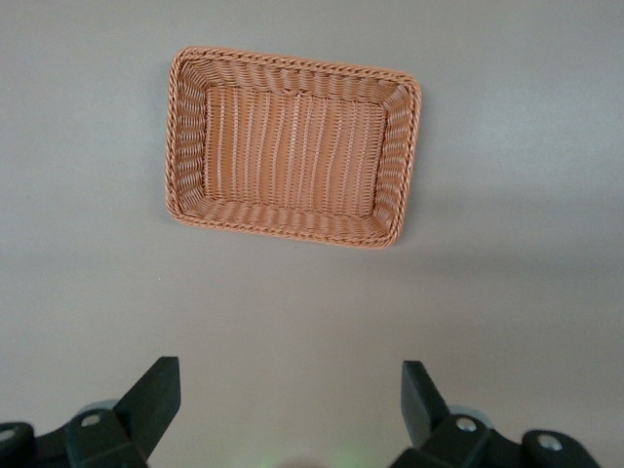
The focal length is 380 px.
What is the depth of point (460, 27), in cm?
54.4
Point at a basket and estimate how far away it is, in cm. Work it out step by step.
Location: (289, 146)
Endpoints: (166, 131), (412, 163)
Apparent size = sqrt((412 - 166)^2 + (163 - 131)^2) = 248 px
Actual size: about 34.4 cm
Distance from the camera = focal length * actual size / apparent size = 380 * 34.4 / 248 = 52.7 cm
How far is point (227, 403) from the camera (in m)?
0.671
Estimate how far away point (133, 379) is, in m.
0.667
